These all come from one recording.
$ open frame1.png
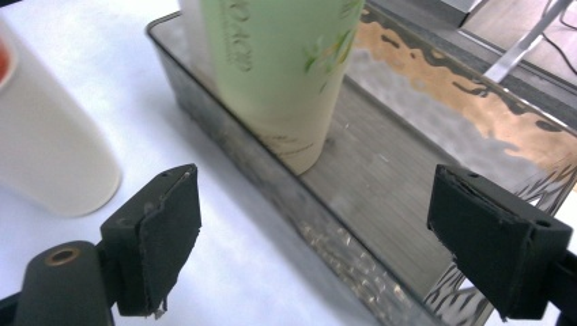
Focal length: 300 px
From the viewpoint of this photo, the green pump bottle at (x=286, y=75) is 0.138 m away.
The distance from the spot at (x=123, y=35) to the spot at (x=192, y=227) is 0.311 m.
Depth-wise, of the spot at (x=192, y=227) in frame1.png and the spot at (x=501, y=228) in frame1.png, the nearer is the spot at (x=501, y=228) in frame1.png.
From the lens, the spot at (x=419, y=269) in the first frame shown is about 0.207 m away.
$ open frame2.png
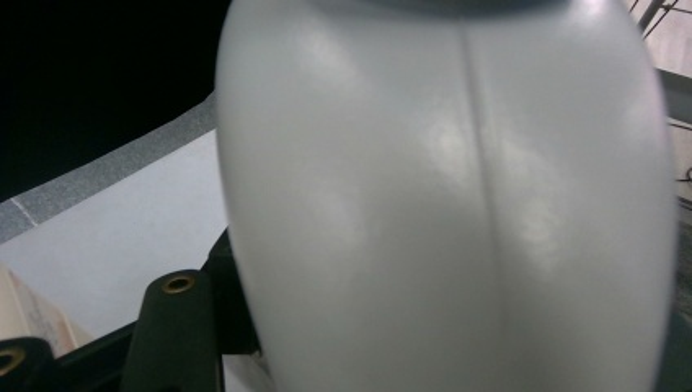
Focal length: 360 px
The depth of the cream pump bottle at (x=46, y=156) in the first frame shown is 0.163 m.
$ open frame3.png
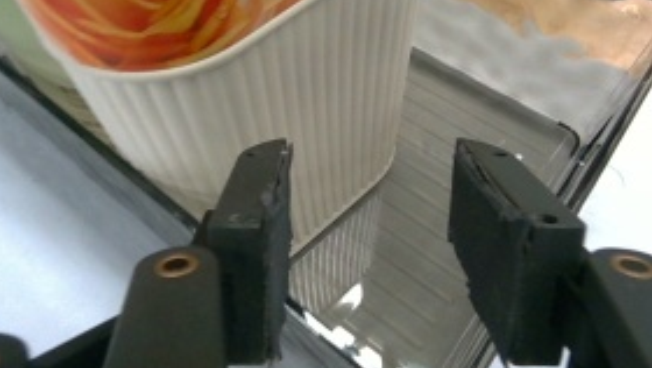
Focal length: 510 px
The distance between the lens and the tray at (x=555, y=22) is 0.192 m.
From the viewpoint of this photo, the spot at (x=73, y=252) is 0.204 m away.
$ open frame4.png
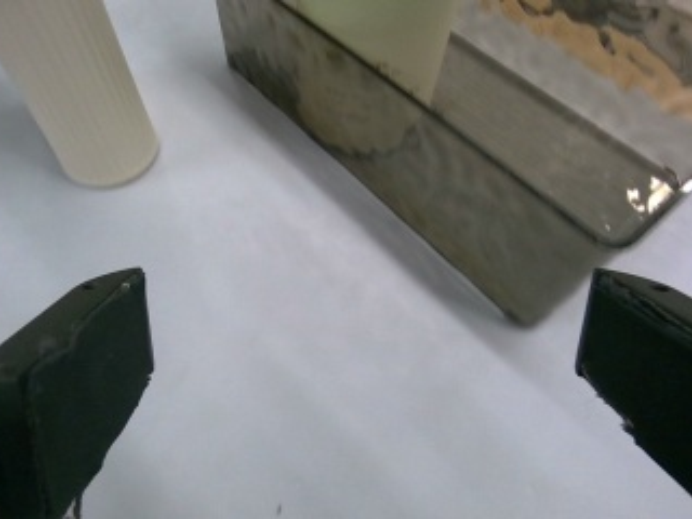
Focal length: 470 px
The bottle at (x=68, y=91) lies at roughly 0.202 m from the camera.
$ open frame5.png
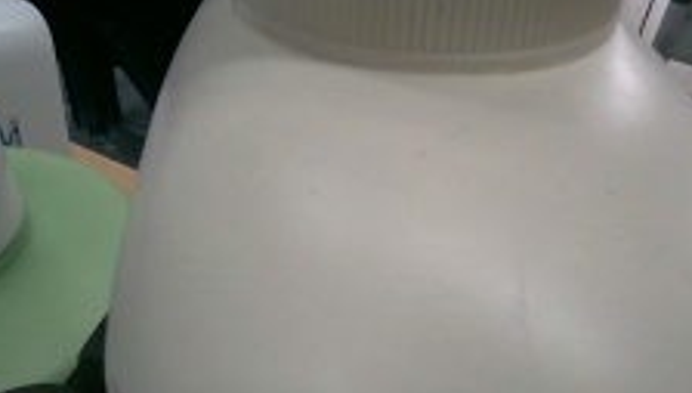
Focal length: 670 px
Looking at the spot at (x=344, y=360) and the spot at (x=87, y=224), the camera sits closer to the spot at (x=344, y=360).
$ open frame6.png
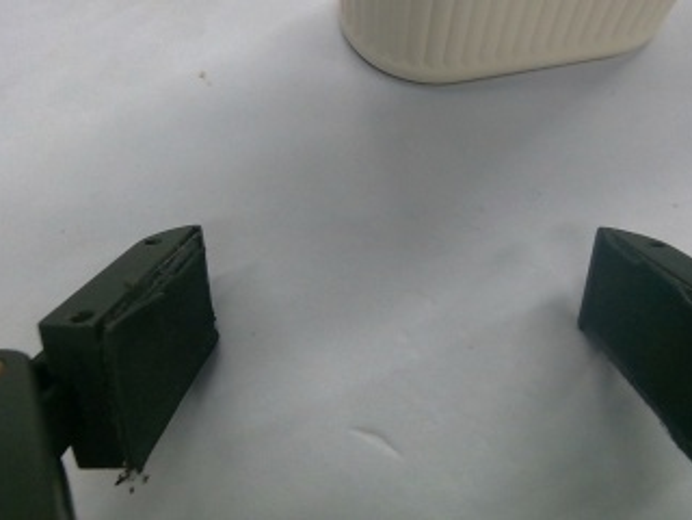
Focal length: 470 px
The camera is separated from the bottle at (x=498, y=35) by 0.116 m.
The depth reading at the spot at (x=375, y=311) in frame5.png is 0.056 m.
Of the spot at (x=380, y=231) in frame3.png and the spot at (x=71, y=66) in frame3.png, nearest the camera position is the spot at (x=71, y=66) in frame3.png.
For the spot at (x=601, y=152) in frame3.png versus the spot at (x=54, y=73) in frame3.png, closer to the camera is the spot at (x=601, y=152) in frame3.png.
